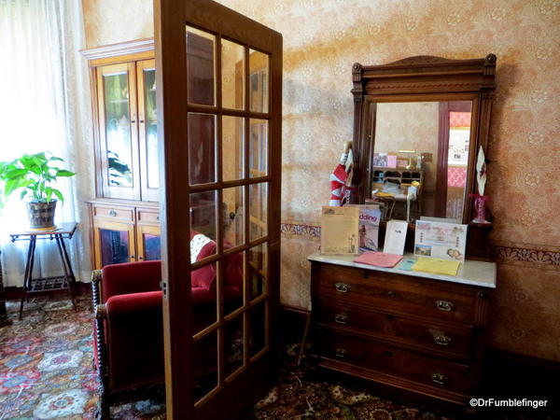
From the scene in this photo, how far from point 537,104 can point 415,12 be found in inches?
32.9

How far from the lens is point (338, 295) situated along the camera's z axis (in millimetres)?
2305

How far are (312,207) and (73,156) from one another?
2.31 m

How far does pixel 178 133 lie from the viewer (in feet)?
5.06

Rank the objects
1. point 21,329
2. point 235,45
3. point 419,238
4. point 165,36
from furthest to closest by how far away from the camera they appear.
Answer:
1. point 21,329
2. point 419,238
3. point 235,45
4. point 165,36

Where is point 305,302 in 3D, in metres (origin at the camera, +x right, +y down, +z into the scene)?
(0.18, 0.66, 2.95)

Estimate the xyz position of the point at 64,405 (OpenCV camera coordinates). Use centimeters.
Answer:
(-115, 104, 220)

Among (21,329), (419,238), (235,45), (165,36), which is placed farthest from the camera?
(21,329)

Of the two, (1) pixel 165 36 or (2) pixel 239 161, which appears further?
(2) pixel 239 161

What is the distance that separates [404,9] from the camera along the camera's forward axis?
2.39 meters

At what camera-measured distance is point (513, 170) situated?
226cm

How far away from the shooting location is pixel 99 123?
11.2ft

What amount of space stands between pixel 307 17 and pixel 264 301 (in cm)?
181

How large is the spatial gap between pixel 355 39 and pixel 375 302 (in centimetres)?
158

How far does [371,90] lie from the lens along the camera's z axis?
2465mm

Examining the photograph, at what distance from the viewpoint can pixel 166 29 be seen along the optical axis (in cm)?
147

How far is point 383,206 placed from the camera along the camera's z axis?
2.52 m

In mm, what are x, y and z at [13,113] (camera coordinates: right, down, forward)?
(-2261, -820, 3498)

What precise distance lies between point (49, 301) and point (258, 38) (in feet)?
9.62

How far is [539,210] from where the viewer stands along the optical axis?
2.23 metres

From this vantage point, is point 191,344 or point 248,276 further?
point 248,276

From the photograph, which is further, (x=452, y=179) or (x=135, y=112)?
(x=135, y=112)

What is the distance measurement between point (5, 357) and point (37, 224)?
1031 mm
